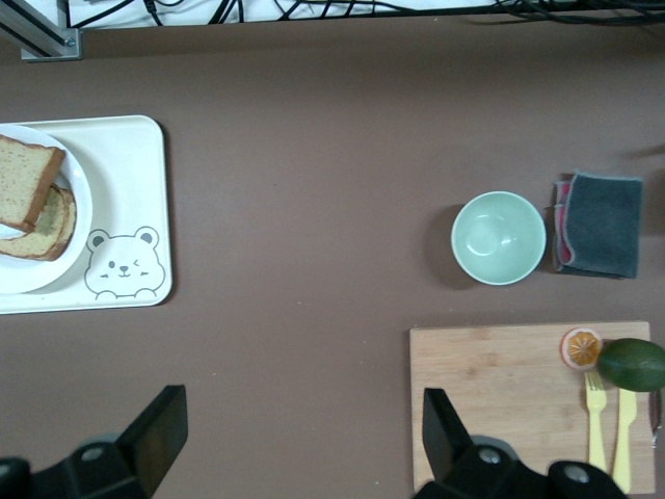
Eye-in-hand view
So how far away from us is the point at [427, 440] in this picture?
13.9 centimeters

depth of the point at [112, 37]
57.0 centimeters

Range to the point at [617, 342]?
51.7 centimeters

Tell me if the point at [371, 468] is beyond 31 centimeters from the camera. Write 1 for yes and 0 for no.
1

